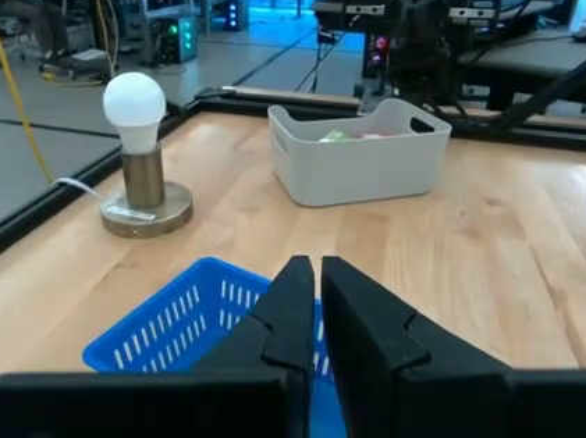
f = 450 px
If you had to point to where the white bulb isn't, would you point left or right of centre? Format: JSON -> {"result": "right"}
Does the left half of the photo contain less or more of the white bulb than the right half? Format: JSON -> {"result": "more"}
